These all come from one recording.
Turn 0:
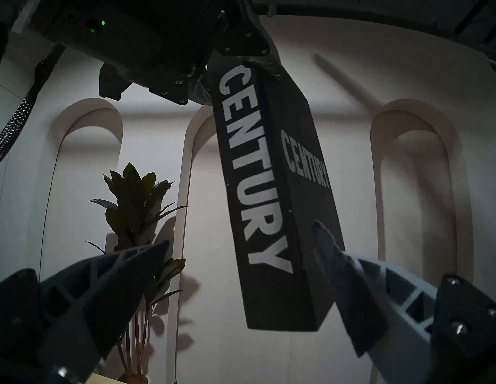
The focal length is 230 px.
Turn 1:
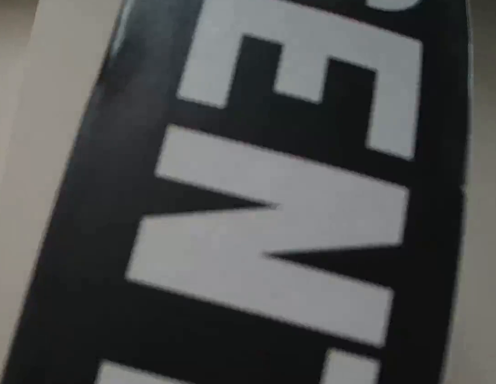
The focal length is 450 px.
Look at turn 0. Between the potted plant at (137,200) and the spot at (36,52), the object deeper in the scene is the spot at (36,52).
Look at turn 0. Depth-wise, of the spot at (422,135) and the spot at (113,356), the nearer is the spot at (113,356).
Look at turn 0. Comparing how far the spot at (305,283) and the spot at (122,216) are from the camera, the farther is the spot at (122,216).
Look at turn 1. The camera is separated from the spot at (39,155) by 1.23 m.
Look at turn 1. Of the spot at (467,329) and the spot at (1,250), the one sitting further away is the spot at (467,329).
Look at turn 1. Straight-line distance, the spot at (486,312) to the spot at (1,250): 1.81 m.
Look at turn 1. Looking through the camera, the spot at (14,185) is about 1.19 m away.
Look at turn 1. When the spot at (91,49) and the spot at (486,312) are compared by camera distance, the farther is the spot at (486,312).
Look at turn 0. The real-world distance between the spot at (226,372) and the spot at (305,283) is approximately 1.76 m.
